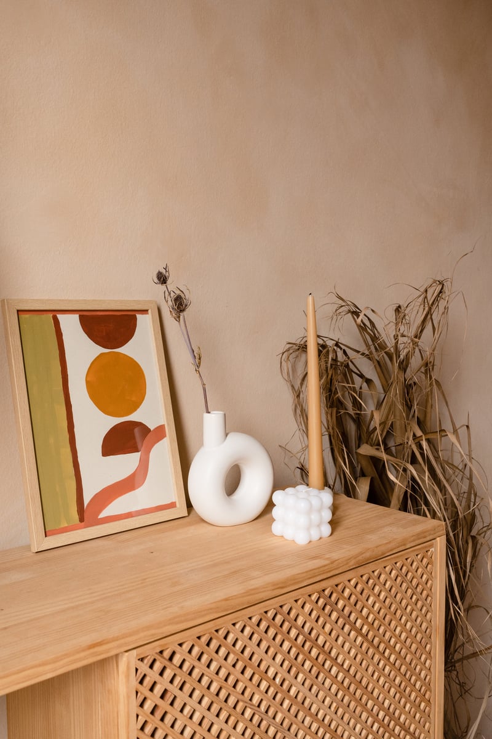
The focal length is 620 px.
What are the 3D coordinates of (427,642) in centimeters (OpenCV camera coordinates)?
(36, 54, 123)

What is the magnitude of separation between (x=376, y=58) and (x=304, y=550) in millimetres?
1379

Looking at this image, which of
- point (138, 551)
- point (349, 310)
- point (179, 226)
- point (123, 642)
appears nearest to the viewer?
point (123, 642)

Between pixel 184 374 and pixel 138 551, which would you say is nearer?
pixel 138 551

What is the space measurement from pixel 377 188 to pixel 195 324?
0.74 metres

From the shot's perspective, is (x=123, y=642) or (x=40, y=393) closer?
(x=123, y=642)

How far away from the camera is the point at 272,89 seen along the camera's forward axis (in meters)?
1.50

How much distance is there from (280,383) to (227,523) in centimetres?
45

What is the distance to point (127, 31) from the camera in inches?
49.4

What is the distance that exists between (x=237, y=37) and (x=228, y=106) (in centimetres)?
16

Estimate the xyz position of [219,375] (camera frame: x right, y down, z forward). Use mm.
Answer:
(-60, 15, 1421)

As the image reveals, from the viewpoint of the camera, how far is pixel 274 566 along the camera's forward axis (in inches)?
39.7

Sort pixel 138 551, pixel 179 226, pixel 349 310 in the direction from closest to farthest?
pixel 138 551 → pixel 179 226 → pixel 349 310

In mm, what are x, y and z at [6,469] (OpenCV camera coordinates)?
(-427, 178, 1106)

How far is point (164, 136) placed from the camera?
4.31 ft

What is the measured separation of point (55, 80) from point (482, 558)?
6.12 feet

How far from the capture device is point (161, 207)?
1309 millimetres

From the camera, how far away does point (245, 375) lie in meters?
1.47

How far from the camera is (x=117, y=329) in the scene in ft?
4.04

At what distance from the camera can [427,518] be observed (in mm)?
1245

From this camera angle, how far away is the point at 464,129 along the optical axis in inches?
79.7

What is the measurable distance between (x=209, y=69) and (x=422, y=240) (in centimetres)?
85

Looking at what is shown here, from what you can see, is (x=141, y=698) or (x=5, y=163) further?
(x=5, y=163)
